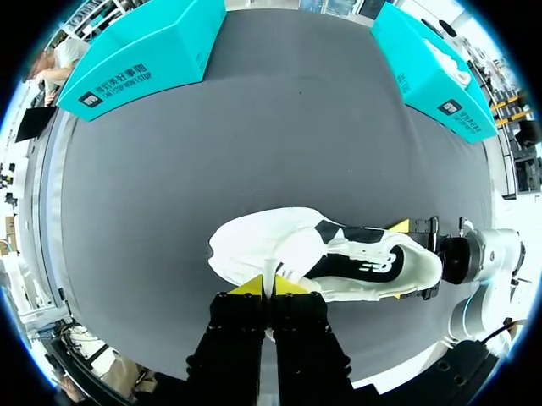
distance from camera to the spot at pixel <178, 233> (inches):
9.5
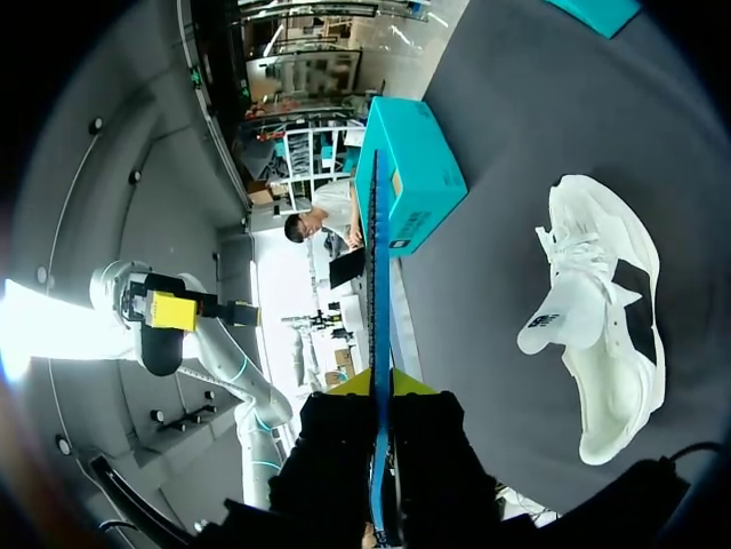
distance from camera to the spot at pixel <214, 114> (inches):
90.4
